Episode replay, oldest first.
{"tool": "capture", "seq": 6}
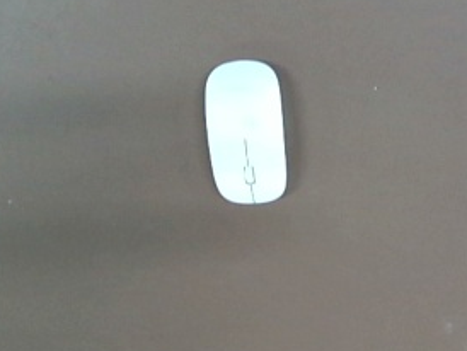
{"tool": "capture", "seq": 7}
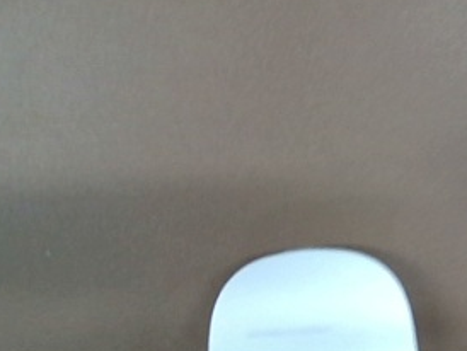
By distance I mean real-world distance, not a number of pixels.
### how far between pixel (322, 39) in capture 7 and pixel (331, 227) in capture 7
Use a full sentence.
The segment joining pixel (322, 39) in capture 7 and pixel (331, 227) in capture 7 has a length of 53 mm.

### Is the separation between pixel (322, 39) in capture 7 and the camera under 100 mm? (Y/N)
N

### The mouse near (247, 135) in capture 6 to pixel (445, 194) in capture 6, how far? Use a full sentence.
The mouse near (247, 135) in capture 6 and pixel (445, 194) in capture 6 are 165 mm apart.

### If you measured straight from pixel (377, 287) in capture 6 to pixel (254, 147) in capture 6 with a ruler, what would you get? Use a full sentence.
The straight-line distance between pixel (377, 287) in capture 6 and pixel (254, 147) in capture 6 is 158 mm.

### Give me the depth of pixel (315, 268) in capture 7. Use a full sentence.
Pixel (315, 268) in capture 7 has a depth from the camera of 182 mm.

